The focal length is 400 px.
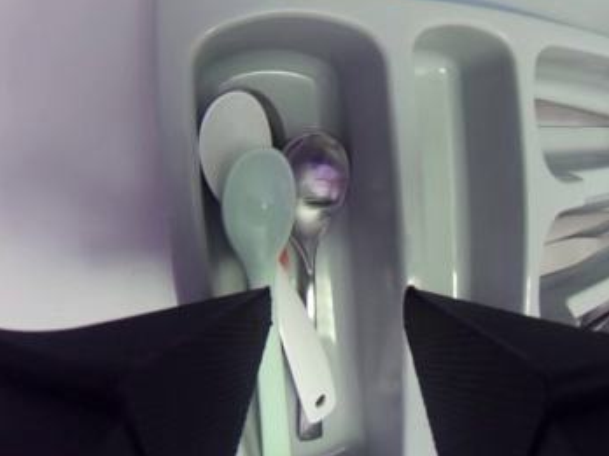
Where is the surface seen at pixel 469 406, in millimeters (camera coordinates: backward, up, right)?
(-71, -38, 33)

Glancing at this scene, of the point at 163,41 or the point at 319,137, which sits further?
the point at 319,137

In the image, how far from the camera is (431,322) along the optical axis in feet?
0.317

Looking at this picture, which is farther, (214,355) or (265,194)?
(265,194)

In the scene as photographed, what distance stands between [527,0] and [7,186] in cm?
26.2

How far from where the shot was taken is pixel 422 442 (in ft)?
0.428

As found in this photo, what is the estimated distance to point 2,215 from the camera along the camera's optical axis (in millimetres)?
118

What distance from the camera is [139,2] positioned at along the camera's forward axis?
122mm

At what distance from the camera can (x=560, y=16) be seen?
0.175 meters

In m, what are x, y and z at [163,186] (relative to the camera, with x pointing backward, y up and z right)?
(-0.105, 0.011, -0.039)

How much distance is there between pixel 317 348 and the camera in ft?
0.483

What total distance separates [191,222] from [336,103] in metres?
0.068

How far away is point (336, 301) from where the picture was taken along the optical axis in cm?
15.2

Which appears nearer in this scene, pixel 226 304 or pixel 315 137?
pixel 226 304

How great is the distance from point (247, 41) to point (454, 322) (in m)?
0.100

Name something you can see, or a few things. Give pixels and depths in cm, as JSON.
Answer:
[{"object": "green spoon", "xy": [261, 205], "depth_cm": 11.8}, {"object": "steel spoon", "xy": [319, 172], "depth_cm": 13.4}]

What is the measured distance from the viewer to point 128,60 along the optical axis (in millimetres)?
125

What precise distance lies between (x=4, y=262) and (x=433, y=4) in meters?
0.179
